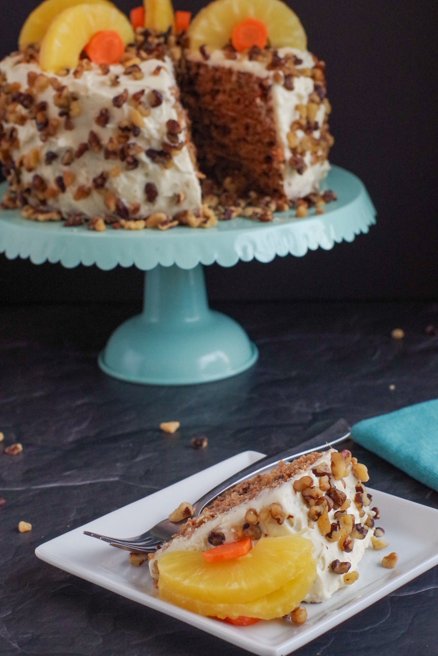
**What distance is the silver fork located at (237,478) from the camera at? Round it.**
Roughly 30 inches from the viewpoint.

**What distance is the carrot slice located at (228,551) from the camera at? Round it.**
Roughly 25 inches from the viewpoint.

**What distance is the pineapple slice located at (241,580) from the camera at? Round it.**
Roughly 25 inches from the viewpoint.

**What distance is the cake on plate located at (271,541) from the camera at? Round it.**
Roughly 25 inches from the viewpoint.

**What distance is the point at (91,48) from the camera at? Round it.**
Roughly 39 inches from the viewpoint.

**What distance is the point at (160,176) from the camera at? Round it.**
Roughly 38 inches from the viewpoint.

